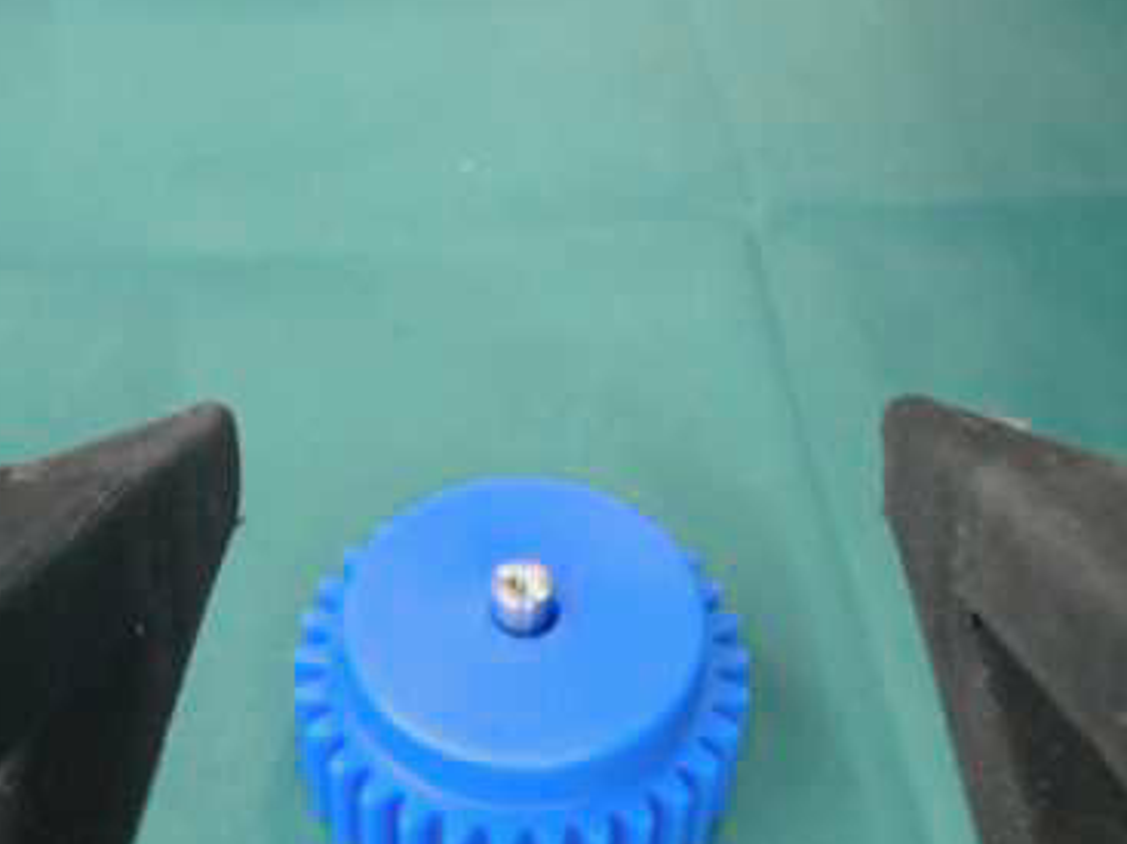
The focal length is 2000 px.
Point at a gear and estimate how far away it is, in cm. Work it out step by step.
Location: (517, 670)
Endpoints: (296, 704), (747, 704)
Size in the image = 747 - 296 = 451 px
Real size ≈ 8.6 cm
Depth = focal length · real size / size in the image = 2000 · 8.6 / 451 = 38.1 cm
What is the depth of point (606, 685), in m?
0.374
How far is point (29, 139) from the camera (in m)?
0.525
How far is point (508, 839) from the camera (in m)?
0.362
